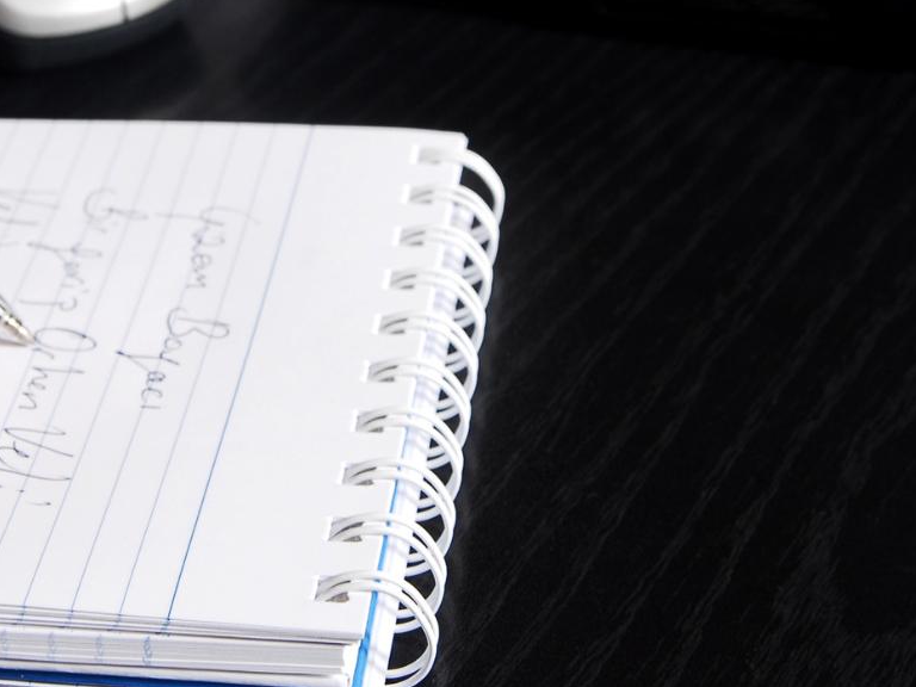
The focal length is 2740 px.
How much distance lies between the point at column 72, row 48 and the point at column 672, row 397, point to point? In inches, please. Round it. Just the number.
=> 5
Which has the larger distance to the camera, the white spiral binding or the point at column 72, row 48?
=> point at column 72, row 48
Give the depth of the point at column 672, row 397 relative to the camera. In inches, please. Round it. Just the number.
=> 15
depth from camera for the point at column 546, row 384
In inches, please. Round it. Just the number.
=> 16
